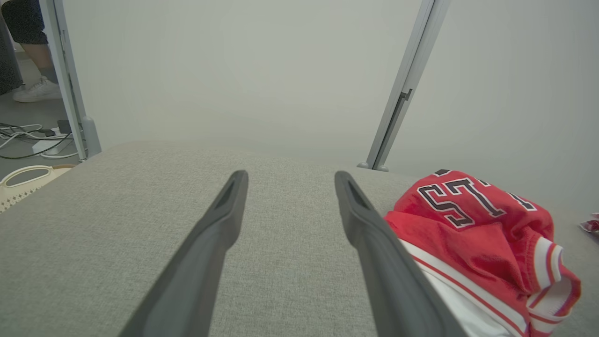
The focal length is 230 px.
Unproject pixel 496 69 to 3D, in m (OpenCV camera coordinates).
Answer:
(0.561, -0.266, 0.623)

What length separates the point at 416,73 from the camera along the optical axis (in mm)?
647

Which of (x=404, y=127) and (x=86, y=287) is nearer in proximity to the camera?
(x=86, y=287)

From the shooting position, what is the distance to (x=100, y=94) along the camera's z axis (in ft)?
2.383

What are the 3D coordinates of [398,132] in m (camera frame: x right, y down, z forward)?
(0.321, -0.100, 0.734)

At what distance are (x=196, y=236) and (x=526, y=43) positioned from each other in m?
0.902

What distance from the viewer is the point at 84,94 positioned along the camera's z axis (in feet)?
2.395

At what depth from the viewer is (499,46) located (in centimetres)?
59.4

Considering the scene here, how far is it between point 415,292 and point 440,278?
224mm

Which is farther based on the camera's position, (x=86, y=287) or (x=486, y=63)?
(x=486, y=63)

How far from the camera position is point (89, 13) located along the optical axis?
0.609 m

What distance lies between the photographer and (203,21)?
0.611 metres

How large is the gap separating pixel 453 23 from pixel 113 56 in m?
0.974

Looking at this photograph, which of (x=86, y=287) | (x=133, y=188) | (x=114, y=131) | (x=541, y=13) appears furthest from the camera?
(x=114, y=131)

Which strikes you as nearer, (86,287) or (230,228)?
(230,228)

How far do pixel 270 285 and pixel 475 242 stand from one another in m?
0.206

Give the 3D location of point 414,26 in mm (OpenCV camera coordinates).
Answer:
(306, -361, 589)

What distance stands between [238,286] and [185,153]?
0.972 feet

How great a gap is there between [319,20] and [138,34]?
51.6 cm

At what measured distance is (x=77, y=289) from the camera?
0.635 feet

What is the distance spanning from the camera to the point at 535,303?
0.195 m

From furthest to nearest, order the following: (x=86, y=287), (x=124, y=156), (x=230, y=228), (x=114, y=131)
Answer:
(x=114, y=131) → (x=124, y=156) → (x=86, y=287) → (x=230, y=228)

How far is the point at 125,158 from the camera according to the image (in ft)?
1.284
